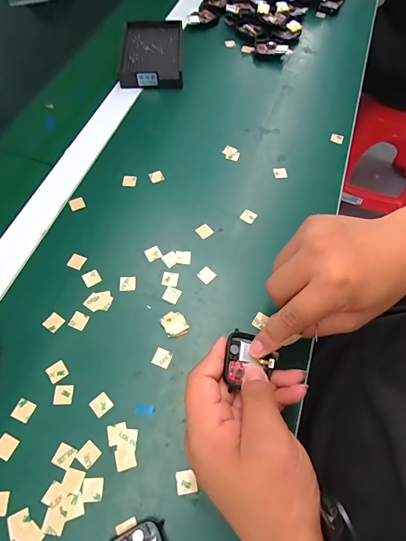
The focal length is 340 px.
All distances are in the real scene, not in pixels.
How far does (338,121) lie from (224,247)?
25.7cm

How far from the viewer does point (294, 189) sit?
0.410 m

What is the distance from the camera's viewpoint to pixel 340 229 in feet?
0.831

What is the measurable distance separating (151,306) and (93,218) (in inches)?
5.05

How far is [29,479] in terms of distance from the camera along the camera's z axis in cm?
26.1

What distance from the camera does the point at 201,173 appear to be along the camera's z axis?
16.18 inches

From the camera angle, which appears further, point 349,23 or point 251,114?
point 349,23

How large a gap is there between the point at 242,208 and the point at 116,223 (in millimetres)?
143

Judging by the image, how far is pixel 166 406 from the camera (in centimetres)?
28.8

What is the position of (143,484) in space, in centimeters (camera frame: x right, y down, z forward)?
(-4.6, 16.6, 26.1)

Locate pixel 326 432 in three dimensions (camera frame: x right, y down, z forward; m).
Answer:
(0.110, 0.144, 0.301)

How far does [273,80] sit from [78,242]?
1.248 feet

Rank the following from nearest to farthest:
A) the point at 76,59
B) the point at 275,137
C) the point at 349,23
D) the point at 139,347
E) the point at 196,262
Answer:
the point at 139,347 → the point at 196,262 → the point at 275,137 → the point at 76,59 → the point at 349,23

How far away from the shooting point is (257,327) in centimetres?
32.3

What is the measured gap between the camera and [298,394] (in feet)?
0.823

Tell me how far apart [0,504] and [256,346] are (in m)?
0.226

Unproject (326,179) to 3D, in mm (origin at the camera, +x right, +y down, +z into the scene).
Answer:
(150, -111, 412)

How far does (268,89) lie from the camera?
0.497 m

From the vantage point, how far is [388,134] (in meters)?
1.017

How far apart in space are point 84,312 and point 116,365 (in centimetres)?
6.2

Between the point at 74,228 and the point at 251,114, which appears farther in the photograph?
the point at 251,114

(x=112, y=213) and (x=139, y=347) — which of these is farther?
(x=112, y=213)

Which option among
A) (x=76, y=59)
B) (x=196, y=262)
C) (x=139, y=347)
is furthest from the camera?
(x=76, y=59)
